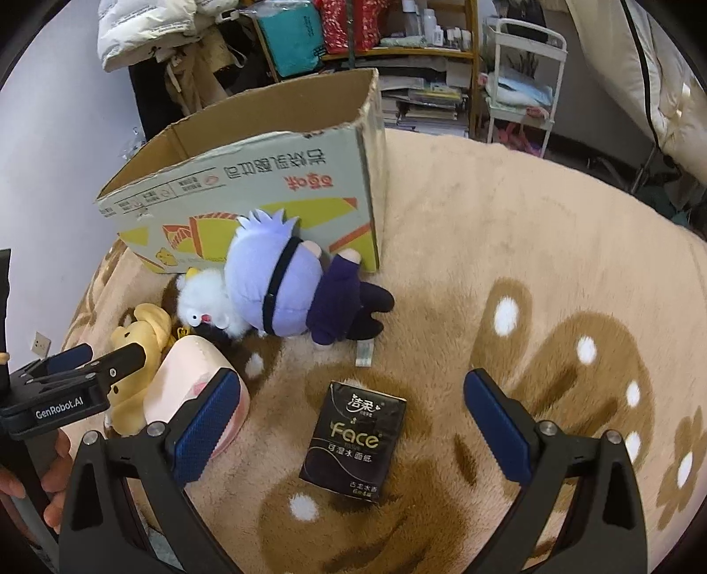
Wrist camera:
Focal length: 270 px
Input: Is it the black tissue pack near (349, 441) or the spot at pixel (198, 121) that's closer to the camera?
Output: The black tissue pack near (349, 441) is nearer the lens.
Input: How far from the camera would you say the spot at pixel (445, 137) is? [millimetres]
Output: Looks like 285 millimetres.
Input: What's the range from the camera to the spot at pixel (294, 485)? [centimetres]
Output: Roughly 14.3 centimetres from the viewpoint.
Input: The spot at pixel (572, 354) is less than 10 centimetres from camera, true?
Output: no
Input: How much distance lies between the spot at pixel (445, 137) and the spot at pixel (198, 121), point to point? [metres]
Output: approx 0.294 metres
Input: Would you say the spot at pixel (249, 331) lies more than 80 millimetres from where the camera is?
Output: yes
